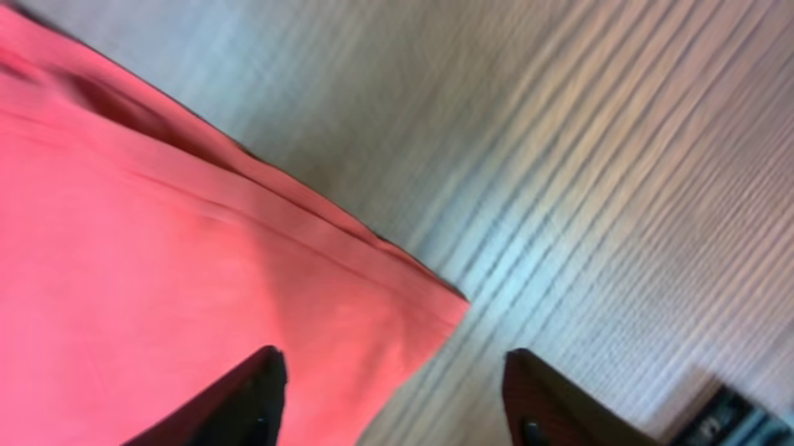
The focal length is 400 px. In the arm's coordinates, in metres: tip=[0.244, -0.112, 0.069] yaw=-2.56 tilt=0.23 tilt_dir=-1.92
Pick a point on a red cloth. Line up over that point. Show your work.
Red cloth: pixel (182, 262)
Spot straight below the gripper: (359, 251)
Gap right in the image ~ -0.070 m
Gap up in the image ~ -0.001 m
Image right, in the arm's axes = (cos(yaw), sin(yaw)) = (cos(-2.56), sin(-2.56)) = (-0.836, -0.549)
Image up, in the arm's axes = (-sin(yaw), cos(yaw)) = (0.549, -0.836)
Move = gap right * image right + gap up * image up = -0.070 * (-0.836, -0.549) + (-0.001) * (0.549, -0.836) = (0.058, 0.039) m
Target = tip + move = (0.244, -0.112) + (0.058, 0.039) = (0.302, -0.073) m
Length of the move = sqrt(0.058**2 + 0.039**2) = 0.070 m
Lined up before the move (within 0.02 m)? 0.070 >= 0.02, so no
